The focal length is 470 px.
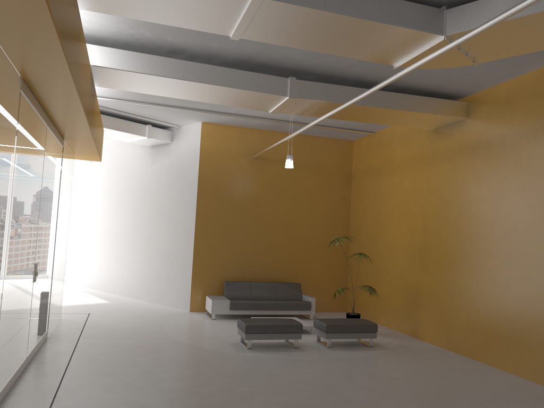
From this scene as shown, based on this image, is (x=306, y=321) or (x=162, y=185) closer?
(x=306, y=321)

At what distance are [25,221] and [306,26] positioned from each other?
3.84 meters

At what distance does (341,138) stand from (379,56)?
6.56m

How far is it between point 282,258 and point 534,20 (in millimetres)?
8076

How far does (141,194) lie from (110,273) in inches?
103

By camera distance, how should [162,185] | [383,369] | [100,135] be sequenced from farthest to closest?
[162,185] → [100,135] → [383,369]

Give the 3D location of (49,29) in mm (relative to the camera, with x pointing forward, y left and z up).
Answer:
(3506, 1658, 1299)

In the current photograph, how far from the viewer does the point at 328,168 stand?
1222cm

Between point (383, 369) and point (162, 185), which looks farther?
point (162, 185)

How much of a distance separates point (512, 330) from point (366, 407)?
10.3 feet

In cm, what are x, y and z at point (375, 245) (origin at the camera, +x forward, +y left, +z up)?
(1102, -242, -98)

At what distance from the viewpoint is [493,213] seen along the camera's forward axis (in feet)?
24.8

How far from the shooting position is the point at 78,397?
508 cm

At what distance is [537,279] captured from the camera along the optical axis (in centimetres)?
667

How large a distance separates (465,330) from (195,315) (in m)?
5.60

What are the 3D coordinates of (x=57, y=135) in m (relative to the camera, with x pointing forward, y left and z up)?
(7.25, 3.30, 1.05)

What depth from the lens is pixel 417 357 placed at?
7.72 metres

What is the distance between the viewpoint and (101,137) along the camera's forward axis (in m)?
9.77

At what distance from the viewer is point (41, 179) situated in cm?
623

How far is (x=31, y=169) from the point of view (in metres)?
5.54

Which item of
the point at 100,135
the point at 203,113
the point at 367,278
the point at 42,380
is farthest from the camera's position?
the point at 367,278

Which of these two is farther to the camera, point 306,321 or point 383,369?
point 306,321

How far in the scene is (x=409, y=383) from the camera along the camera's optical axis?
246 inches
